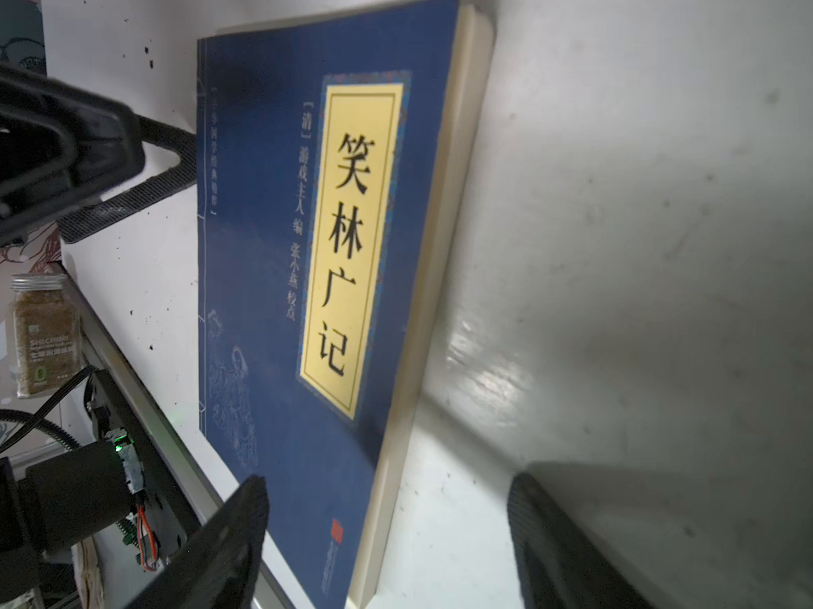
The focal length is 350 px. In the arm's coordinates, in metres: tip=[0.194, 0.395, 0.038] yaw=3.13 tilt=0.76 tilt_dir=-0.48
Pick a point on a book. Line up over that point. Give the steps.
Book: at (341, 102)
Going straight down, the gripper lands at: (433, 452)
Offset right in the picture ≈ -0.021 m
Offset up in the picture ≈ 0.099 m
Picture right, in the arm's axes = (cos(yaw), sin(yaw)) = (cos(3.13), sin(3.13)) = (-1.000, 0.012)
Picture up, in the arm's axes = (-sin(yaw), cos(yaw)) = (-0.012, -1.000)
Move = offset right × picture right + offset up × picture up = -0.021 × (-1.000, 0.012) + 0.099 × (-0.012, -1.000) = (0.020, -0.099) m
Goal = tip + move = (0.194, 0.395) + (0.020, -0.099) = (0.214, 0.296) m
Length of the move = √(0.020² + (-0.099)²) = 0.101 m
Lined up before moving (within 0.02 m)? 0.101 ≥ 0.02, so no
